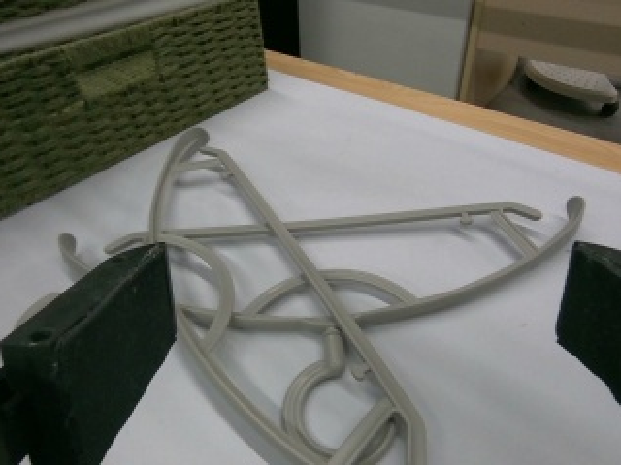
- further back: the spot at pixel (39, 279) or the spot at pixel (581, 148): spot at pixel (581, 148)
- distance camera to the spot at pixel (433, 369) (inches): 10.0
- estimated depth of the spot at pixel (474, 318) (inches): 10.9
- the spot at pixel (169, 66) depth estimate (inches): 17.8
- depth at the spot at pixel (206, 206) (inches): 15.2
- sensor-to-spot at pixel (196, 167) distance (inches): 16.5
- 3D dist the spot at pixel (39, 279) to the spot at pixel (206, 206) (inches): 5.6
